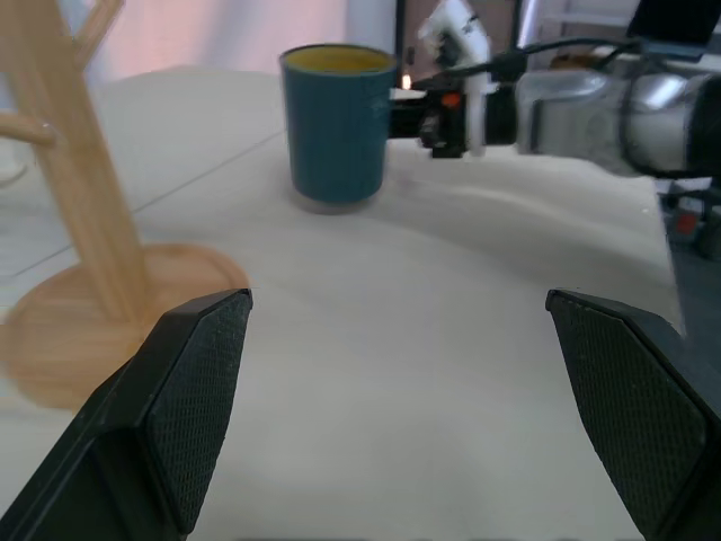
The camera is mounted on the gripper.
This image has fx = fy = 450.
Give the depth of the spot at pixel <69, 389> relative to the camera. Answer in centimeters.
21.2 centimeters
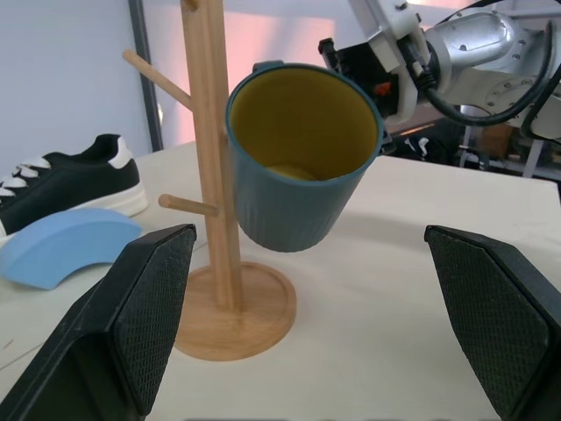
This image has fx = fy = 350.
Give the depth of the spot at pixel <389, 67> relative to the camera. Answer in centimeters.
23.7 centimeters
